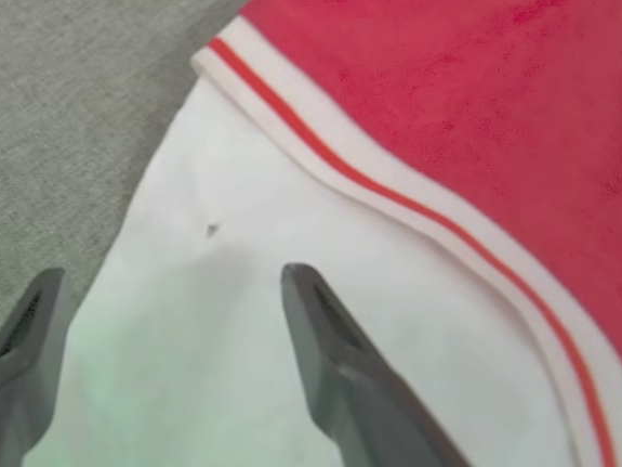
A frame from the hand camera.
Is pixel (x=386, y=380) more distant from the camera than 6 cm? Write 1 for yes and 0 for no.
1
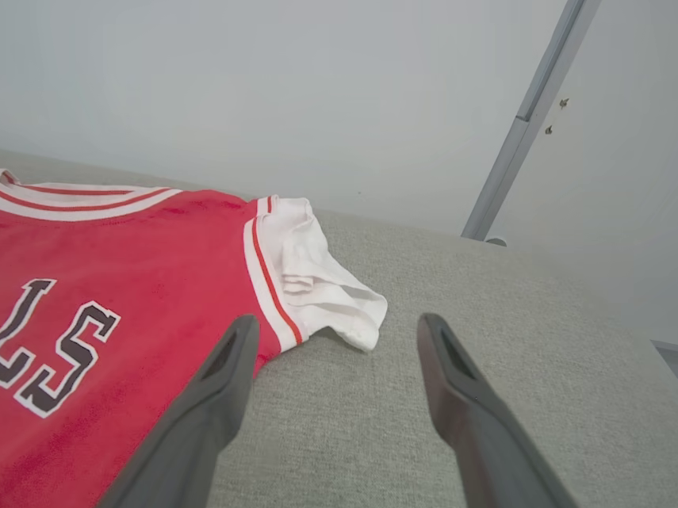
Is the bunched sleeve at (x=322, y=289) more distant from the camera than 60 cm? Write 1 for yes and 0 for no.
0
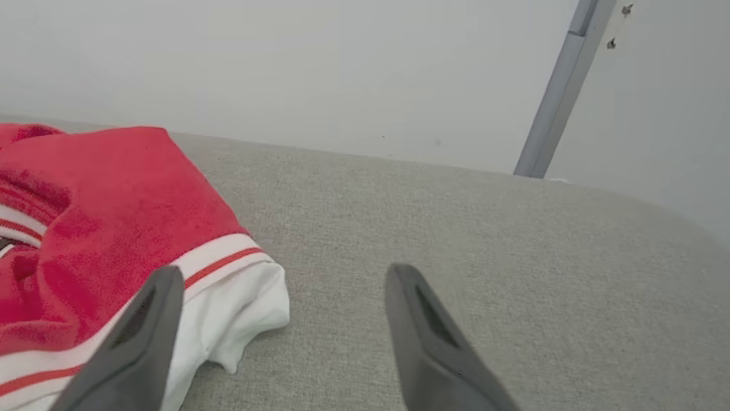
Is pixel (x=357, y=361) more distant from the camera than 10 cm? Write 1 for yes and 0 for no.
1
